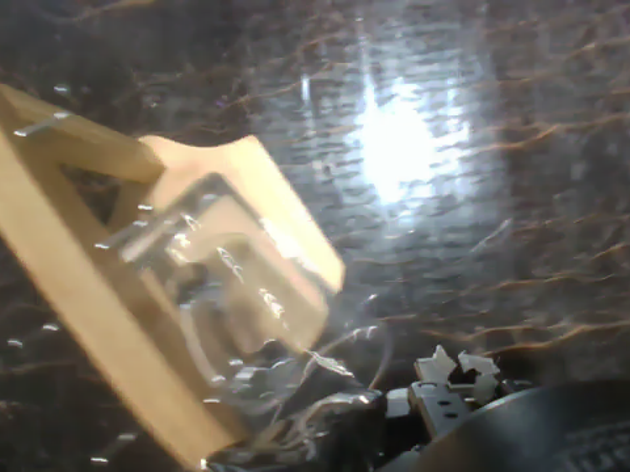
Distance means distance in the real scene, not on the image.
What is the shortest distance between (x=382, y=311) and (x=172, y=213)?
178 mm

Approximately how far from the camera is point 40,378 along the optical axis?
1.584 ft

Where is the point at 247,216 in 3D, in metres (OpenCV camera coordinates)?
(-0.051, -0.015, 0.458)

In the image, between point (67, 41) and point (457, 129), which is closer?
point (457, 129)

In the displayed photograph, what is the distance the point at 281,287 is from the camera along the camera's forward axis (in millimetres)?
456

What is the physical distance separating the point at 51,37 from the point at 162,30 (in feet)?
0.286

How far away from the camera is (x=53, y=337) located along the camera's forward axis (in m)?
0.481

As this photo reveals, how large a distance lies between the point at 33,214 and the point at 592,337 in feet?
1.226

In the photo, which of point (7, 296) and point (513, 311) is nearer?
point (513, 311)

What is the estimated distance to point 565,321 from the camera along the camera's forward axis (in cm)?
43.0

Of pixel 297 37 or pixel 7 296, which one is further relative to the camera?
pixel 7 296

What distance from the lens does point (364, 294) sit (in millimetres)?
449

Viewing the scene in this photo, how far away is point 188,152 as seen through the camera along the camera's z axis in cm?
46.4

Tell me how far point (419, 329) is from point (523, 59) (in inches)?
8.48

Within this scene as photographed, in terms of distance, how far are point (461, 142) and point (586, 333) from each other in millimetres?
169

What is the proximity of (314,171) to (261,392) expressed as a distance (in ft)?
0.574

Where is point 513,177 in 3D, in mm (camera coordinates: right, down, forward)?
(148, -43, 434)

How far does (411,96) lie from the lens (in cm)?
44.4

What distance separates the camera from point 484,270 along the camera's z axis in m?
0.437

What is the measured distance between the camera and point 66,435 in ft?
1.578

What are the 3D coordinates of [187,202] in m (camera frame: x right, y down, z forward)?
(-0.098, -0.026, 0.464)
